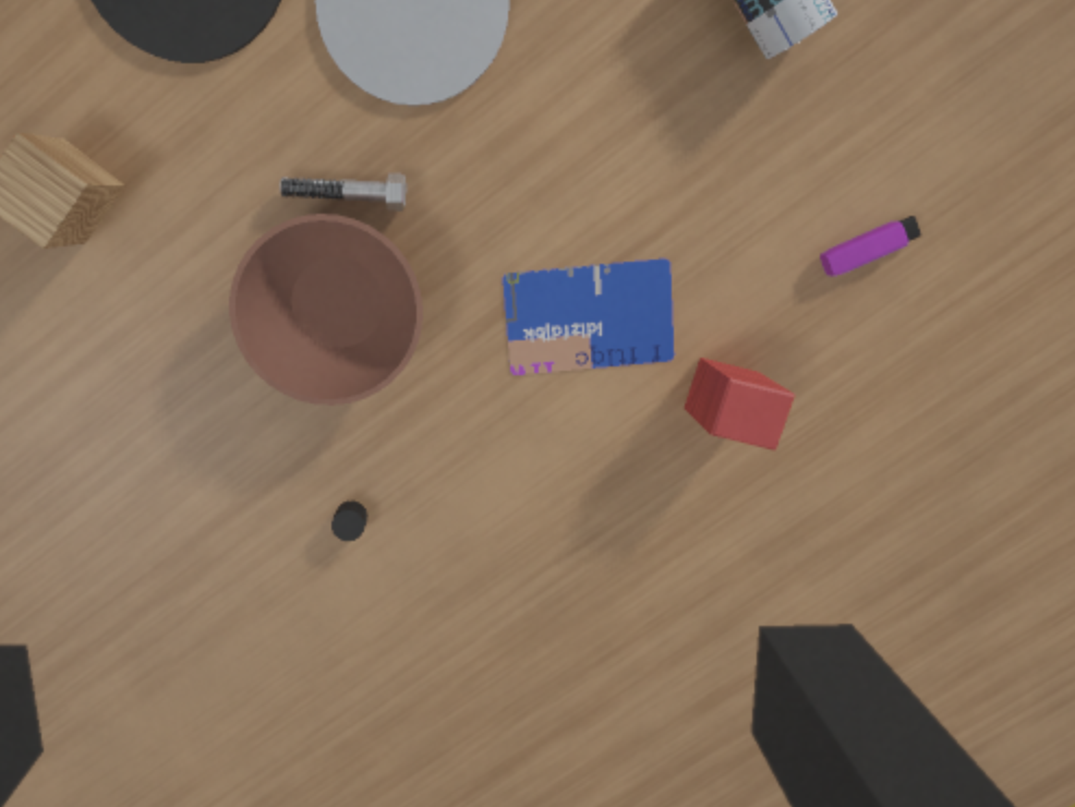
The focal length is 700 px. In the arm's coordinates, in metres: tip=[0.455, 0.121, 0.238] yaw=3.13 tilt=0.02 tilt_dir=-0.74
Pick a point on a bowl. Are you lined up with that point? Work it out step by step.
Bowl: at (325, 308)
Going straight down, the gripper lands at: (450, 334)
Error right in the image ≈ -0.063 m
Error up in the image ≈ 0.015 m
Image right, in the arm's axes = (cos(yaw), sin(yaw)) = (cos(3.13), sin(3.13)) = (-1.000, 0.012)
Image up, in the arm's axes = (-sin(yaw), cos(yaw)) = (-0.012, -1.000)
Move = error right * image right + error up * image up = -0.063 * (-1.000, 0.012) + 0.015 * (-0.012, -1.000) = (0.063, -0.016) m
New position = tip + move = (0.455, 0.121) + (0.063, -0.016) = (0.518, 0.105) m
Distance to move = sqrt(0.063^2 + (-0.016)^2) = 0.065 m
Lined up (within 0.02 m)? 0.065 >= 0.02, so no
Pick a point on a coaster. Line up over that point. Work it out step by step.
Coaster: at (413, 1)
Going straight down, the gripper lands at: (450, 334)
Error right in the image ≈ -0.015 m
Error up in the image ≈ 0.162 m
Image right, in the arm's axes = (cos(yaw), sin(yaw)) = (cos(3.13), sin(3.13)) = (-1.000, 0.012)
Image up, in the arm's axes = (-sin(yaw), cos(yaw)) = (-0.012, -1.000)
Move = error right * image right + error up * image up = -0.015 * (-1.000, 0.012) + 0.162 * (-0.012, -1.000) = (0.013, -0.162) m
New position = tip + move = (0.455, 0.121) + (0.013, -0.162) = (0.468, -0.041) m
Distance to move = sqrt(0.013^2 + (-0.162)^2) = 0.163 m
Lined up before the move (within 0.02 m)? 0.163 >= 0.02, so no
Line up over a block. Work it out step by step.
Block: at (738, 404)
Going straight down, the gripper lands at: (450, 334)
Error right in the image ≈ 0.134 m
Error up in the image ≈ -0.026 m
Image right, in the arm's axes = (cos(yaw), sin(yaw)) = (cos(3.13), sin(3.13)) = (-1.000, 0.012)
Image up, in the arm's axes = (-sin(yaw), cos(yaw)) = (-0.012, -1.000)
Move = error right * image right + error up * image up = 0.134 * (-1.000, 0.012) + (-0.026) * (-0.012, -1.000) = (-0.134, 0.028) m
New position = tip + move = (0.455, 0.121) + (-0.134, 0.028) = (0.321, 0.149) m
Distance to move = sqrt((-0.134)^2 + 0.028^2) = 0.137 m
Lined up before the move (within 0.02 m)? 0.137 >= 0.02, so no
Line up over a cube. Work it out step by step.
Cube: at (49, 190)
Going straight down, the gripper lands at: (450, 334)
Error right in the image ≈ -0.178 m
Error up in the image ≈ 0.076 m
Image right, in the arm's axes = (cos(yaw), sin(yaw)) = (cos(3.13), sin(3.13)) = (-1.000, 0.012)
Image up, in the arm's axes = (-sin(yaw), cos(yaw)) = (-0.012, -1.000)
Move = error right * image right + error up * image up = -0.178 * (-1.000, 0.012) + 0.076 * (-0.012, -1.000) = (0.177, -0.078) m
New position = tip + move = (0.455, 0.121) + (0.177, -0.078) = (0.632, 0.043) m
Distance to move = sqrt(0.177^2 + (-0.078)^2) = 0.193 m
Lined up before the move (within 0.02 m)? 0.193 >= 0.02, so no
